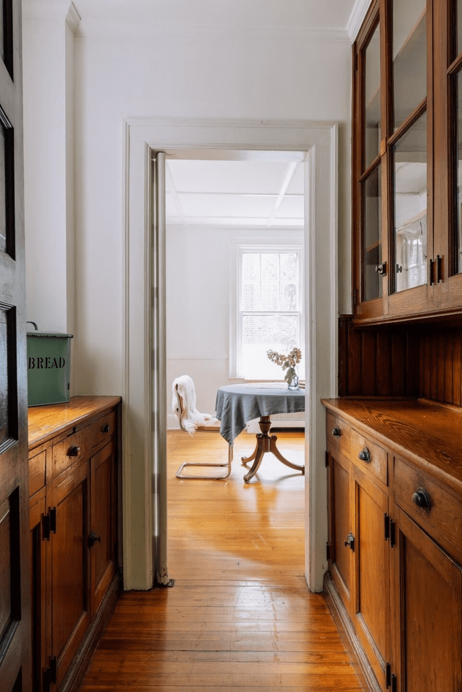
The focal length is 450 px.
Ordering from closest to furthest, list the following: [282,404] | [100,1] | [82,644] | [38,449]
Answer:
1. [38,449]
2. [82,644]
3. [100,1]
4. [282,404]

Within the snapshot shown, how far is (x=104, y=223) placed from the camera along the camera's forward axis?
7.25ft

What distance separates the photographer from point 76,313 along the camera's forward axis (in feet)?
7.28

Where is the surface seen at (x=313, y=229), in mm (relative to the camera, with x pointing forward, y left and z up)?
(2216, -400, 567)

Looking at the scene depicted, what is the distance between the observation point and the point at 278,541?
2.70 m

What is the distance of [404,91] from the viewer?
1599 mm

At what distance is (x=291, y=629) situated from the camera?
6.22 feet

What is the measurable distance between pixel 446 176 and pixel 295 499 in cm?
268

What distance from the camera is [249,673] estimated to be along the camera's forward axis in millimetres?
1651

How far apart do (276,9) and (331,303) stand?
1.38 m

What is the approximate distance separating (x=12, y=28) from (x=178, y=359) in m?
5.16

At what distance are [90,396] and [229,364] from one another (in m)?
3.85

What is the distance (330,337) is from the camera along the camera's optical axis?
2.23 m

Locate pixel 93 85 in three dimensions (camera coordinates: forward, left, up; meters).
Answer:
(2.20, 0.67, 1.26)

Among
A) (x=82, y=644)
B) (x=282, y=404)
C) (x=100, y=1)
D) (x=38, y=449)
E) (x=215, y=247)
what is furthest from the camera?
(x=215, y=247)

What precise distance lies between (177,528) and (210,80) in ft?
8.40

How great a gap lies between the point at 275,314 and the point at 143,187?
4012mm

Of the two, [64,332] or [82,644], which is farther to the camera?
[64,332]

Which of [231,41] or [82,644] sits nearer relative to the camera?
[82,644]

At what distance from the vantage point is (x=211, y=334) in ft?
19.7

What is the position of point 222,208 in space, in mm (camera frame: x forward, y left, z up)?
(5196, 94, 1566)

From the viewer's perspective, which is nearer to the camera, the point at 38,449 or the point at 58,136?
the point at 38,449

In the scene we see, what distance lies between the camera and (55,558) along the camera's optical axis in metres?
1.36
